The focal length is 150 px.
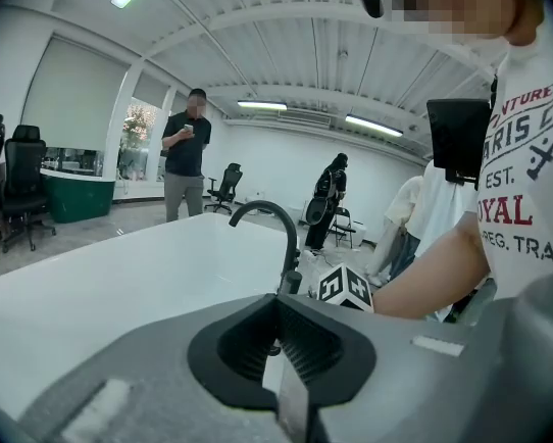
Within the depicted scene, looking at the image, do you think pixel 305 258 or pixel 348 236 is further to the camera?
pixel 348 236

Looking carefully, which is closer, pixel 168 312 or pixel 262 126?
pixel 168 312

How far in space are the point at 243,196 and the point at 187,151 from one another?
127.09 inches

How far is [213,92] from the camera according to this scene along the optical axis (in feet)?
8.872

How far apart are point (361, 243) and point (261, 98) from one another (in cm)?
433.8

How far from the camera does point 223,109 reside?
3.514 meters

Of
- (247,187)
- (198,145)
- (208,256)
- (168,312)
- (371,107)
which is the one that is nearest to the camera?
(168,312)

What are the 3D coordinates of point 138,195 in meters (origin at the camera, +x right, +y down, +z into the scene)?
(-2.821, -0.526, 2.462)

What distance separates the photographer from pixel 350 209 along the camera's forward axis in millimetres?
3851

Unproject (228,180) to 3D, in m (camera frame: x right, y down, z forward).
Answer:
(-1.013, -0.869, 3.066)

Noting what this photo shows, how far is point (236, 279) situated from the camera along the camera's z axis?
3.432 ft

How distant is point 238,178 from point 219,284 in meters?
2.671

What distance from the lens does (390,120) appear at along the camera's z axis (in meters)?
2.404

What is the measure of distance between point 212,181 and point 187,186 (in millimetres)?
1787

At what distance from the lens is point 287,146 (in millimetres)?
3953

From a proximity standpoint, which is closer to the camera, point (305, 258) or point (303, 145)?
point (305, 258)

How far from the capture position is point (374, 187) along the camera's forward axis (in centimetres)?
358.1

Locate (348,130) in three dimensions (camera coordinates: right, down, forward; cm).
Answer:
(195.9, -245.8, 358.7)

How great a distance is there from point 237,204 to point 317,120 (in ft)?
10.323

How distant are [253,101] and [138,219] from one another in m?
3.137

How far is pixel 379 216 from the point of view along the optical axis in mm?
3680

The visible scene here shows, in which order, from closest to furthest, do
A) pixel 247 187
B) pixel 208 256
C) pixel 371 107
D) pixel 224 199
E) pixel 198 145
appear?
pixel 208 256, pixel 198 145, pixel 371 107, pixel 224 199, pixel 247 187

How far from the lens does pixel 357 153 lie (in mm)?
3548
